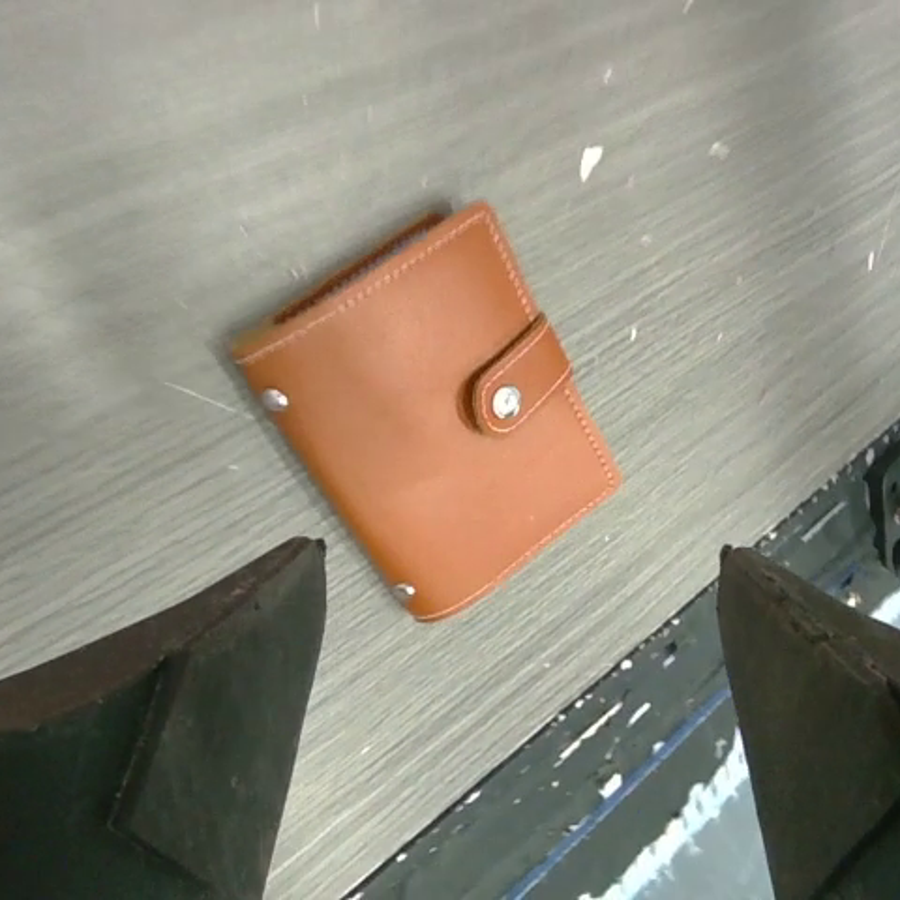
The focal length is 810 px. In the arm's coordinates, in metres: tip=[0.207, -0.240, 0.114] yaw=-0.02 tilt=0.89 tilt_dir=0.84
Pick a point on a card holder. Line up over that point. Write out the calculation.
Card holder: at (407, 366)
Going straight down, the gripper lands at: (316, 461)
Gap right in the image ~ 0.025 m
Gap up in the image ~ 0.023 m
Image right, in the arm's axes = (cos(yaw), sin(yaw)) = (cos(-0.02), sin(-0.02)) = (1.000, -0.020)
Image up, in the arm's axes = (-sin(yaw), cos(yaw)) = (0.020, 1.000)
Move = gap right * image right + gap up * image up = 0.025 * (1.000, -0.020) + 0.023 * (0.020, 1.000) = (0.025, 0.022) m
Goal = tip + move = (0.207, -0.240) + (0.025, 0.022) = (0.232, -0.218) m
Length of the move = sqrt(0.025**2 + 0.022**2) = 0.033 m
Lined up before the move (within 0.02 m)? 0.033 >= 0.02, so no
